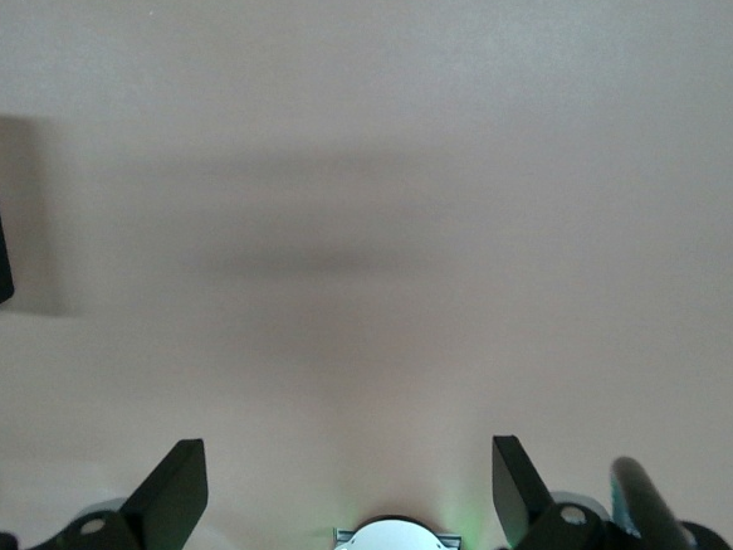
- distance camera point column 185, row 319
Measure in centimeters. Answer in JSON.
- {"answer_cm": 63.4}
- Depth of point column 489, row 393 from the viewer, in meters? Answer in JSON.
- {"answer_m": 0.618}
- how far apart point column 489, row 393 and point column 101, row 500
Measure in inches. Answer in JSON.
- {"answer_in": 24.6}
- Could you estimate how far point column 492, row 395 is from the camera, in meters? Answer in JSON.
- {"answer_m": 0.618}
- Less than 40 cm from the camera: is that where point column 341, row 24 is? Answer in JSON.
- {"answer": false}
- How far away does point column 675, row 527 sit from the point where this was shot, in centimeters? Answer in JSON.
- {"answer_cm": 9.4}
